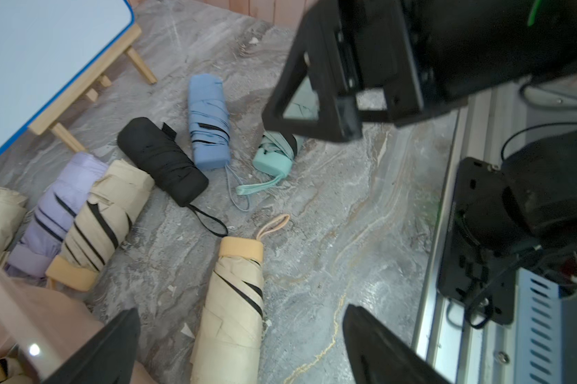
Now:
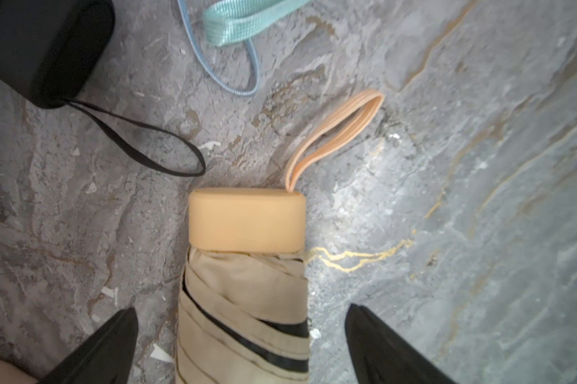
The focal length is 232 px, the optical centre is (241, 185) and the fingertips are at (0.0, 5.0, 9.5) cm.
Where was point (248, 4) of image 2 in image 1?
[248, 187]
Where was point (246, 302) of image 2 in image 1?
[237, 274]
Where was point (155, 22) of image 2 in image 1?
[219, 188]
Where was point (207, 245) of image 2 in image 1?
[226, 253]
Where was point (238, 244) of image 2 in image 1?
[239, 253]
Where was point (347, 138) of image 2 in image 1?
[278, 227]
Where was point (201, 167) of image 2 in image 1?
[226, 234]
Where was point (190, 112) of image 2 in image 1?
[225, 215]
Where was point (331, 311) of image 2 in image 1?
[276, 309]
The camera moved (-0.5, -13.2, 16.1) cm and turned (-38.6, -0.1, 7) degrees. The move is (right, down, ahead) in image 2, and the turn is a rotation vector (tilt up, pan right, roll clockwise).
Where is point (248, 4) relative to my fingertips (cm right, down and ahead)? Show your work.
Match in image 1: (248, 187)
Lens distortion: small
Without the rotation = (248, 187) rotated by (38.6, 0.1, -7) degrees = (239, 2)
Disparity in x = 239 − 248 = -9 px, too small to triangulate
Estimated depth ≈ 9.7 cm
Right of the camera ≈ 0.3 cm
Down from the camera ≈ -7.1 cm
Offset = (right, down, depth) − fingertips = (0.3, -7.1, 9.7) − (0.0, 5.0, 9.5) = (0.3, -12.1, 0.2) cm
Would the fingertips close on that exact spot? no
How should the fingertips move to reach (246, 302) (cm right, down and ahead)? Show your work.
Match in image 1: (237, 274)
Lens distortion: small
Without the rotation = (237, 274) rotated by (38.6, 0.1, -7) degrees = (238, 112)
Disparity in y = 112 − 302 = -190 px
Pixels from centre = 112 − 185 = -73 px
Depth = (focal length × move down − pixels from centre × move ahead) ÷ disparity = (232 × (-13.2) − (-73) × 16.1) ÷ (-190) = (-3062.4 − (-1175.3)) ÷ (-190) = -1887.1 ÷ (-190) = 9.9 cm
Right of the camera ≈ 0.2 cm
Down from the camera ≈ 4.7 cm
Offset = (right, down, depth) − fingertips = (0.2, 4.7, 9.9) − (0.0, 5.0, 9.5) = (0.2, -0.3, 0.4) cm
Would the fingertips close on that exact spot? yes
